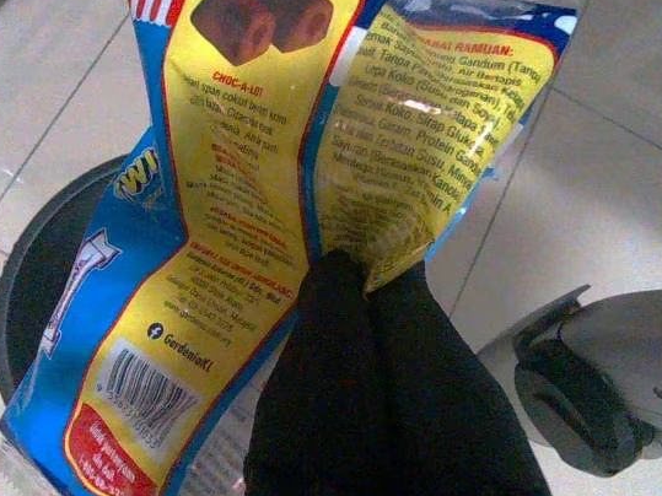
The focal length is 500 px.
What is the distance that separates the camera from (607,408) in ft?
0.885

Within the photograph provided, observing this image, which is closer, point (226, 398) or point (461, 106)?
point (461, 106)

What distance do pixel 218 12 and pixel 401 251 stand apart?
0.054m

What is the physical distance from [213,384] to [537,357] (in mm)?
247

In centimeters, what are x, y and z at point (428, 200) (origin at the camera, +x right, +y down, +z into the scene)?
(1.6, -0.8, 8.0)

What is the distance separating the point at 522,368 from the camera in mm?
314

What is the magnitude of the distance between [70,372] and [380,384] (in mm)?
90

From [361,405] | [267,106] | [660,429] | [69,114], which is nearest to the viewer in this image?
[361,405]

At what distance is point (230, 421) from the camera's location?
0.111 meters

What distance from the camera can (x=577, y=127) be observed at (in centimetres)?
72.8

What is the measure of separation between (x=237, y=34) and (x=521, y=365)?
11.37 inches

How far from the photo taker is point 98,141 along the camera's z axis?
59.5 centimetres

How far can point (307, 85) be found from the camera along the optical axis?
0.281ft

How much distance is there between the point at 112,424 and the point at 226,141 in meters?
0.073

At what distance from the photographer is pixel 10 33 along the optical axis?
0.600 m

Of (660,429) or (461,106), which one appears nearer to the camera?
(461,106)

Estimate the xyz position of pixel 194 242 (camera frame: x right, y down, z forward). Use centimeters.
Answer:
(-3.2, -0.1, 11.8)

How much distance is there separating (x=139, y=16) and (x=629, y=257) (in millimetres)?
795

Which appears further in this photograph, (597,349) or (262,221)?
(597,349)

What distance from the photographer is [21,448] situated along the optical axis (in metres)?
0.126

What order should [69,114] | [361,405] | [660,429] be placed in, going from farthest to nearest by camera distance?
1. [69,114]
2. [660,429]
3. [361,405]

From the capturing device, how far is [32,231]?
0.341 m

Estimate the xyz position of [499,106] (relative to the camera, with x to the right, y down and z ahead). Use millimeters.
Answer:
(26, -22, 76)
